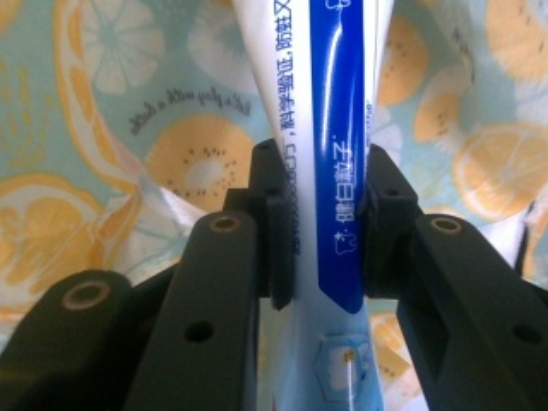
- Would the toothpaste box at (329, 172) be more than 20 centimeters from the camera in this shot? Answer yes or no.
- no
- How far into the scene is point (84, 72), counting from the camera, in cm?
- about 12.8 centimeters
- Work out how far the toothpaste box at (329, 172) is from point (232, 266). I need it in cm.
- about 3.3 centimeters
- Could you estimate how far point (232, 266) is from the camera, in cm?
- about 6.7 centimeters
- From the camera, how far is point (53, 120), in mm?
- about 126 millimeters
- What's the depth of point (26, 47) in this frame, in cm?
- about 12.5 centimeters
